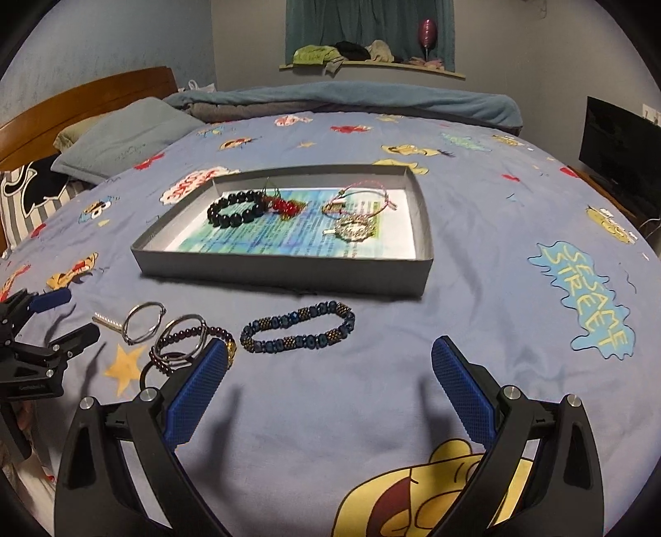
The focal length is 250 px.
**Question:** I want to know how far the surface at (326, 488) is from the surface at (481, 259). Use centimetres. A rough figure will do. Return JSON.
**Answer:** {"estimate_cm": 22}

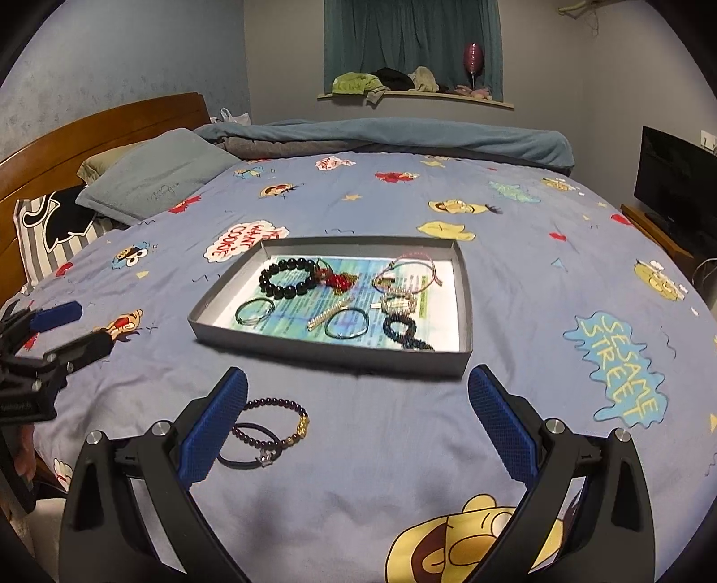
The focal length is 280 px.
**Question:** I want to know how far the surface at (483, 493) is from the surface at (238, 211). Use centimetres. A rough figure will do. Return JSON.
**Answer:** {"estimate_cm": 71}

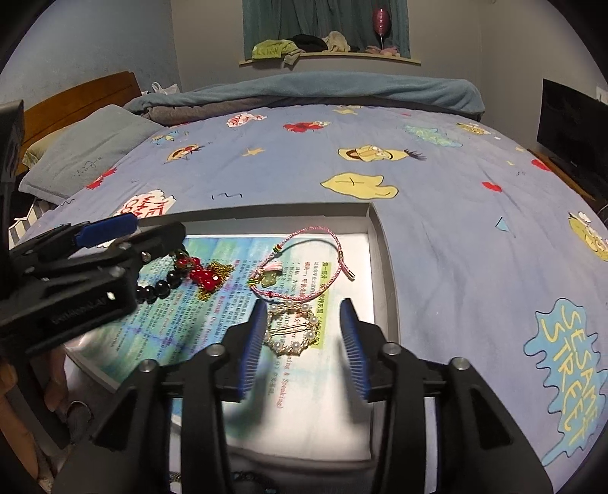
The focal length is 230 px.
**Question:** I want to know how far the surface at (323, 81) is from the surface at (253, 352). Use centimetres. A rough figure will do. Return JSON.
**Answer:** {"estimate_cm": 107}

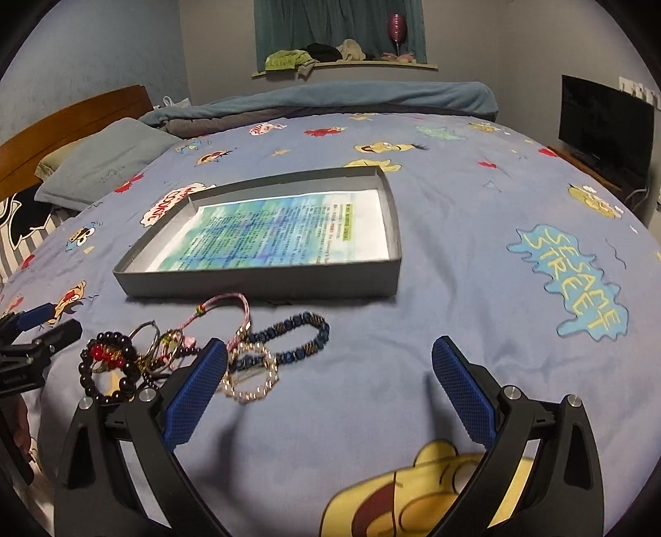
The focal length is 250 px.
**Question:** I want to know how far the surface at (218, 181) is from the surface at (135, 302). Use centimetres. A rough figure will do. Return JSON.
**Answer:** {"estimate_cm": 32}

